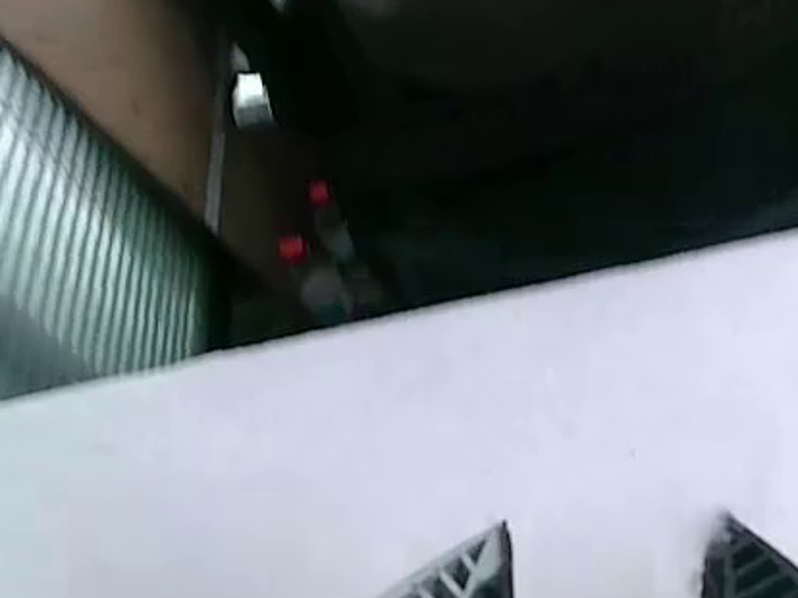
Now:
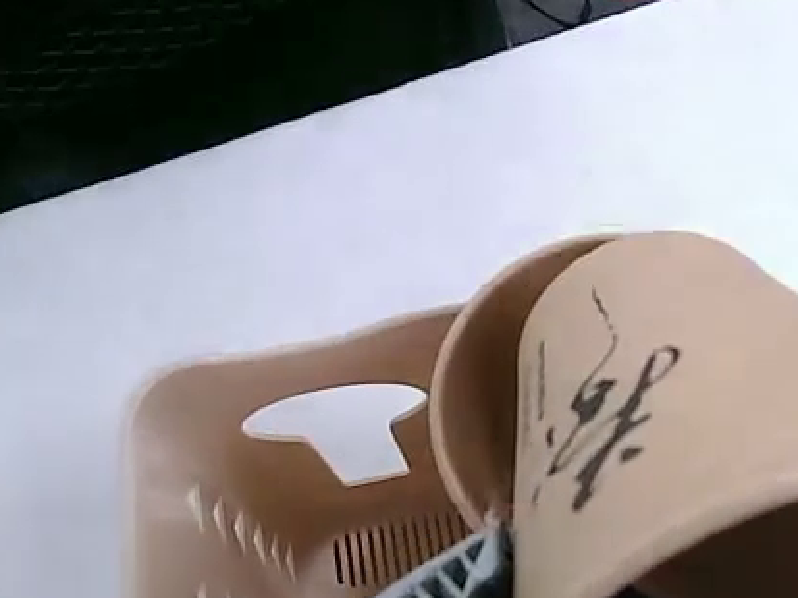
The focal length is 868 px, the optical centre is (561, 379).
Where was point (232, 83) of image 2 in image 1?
[601, 186]
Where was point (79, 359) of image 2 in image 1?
[486, 480]
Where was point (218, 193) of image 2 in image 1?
[646, 314]
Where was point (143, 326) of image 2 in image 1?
[555, 454]
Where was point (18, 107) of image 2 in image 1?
[403, 192]
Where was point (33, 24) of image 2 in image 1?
[436, 115]
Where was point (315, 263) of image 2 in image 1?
[751, 408]
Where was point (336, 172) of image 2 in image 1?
[780, 305]
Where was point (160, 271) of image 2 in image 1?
[578, 393]
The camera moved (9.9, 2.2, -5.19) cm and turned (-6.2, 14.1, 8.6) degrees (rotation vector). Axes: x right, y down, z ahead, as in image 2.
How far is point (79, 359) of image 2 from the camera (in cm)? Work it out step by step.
In image 1: (486, 480)
Lens distortion: small
With the camera's turn undone = (486, 480) rotated by (6.2, -14.1, -8.6) degrees = (273, 415)
Disparity in x = 273 - 79 = 194 px
Pixels from centre = 273 - 561 = -288 px
Depth = (focal length * move right - pixels from centre * move ahead) / disparity = (868 * 9.9 - (-288) * (-5.19)) / 194 = (8593.2 - 1494.72) / 194 = 7098.48 / 194 = 36.6 cm
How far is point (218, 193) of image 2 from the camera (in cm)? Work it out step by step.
In image 1: (646, 314)
Lens distortion: small
With the camera's turn undone = (646, 314) rotated by (6.2, -14.1, -8.6) degrees = (413, 221)
Disparity in x = 413 - 218 = 195 px
Pixels from centre = 413 - 561 = -148 px
Depth = (focal length * move right - pixels from centre * move ahead) / disparity = (868 * 9.9 - (-148) * (-5.19)) / 195 = (8593.2 - 768.12) / 195 = 7825.08 / 195 = 40.1 cm
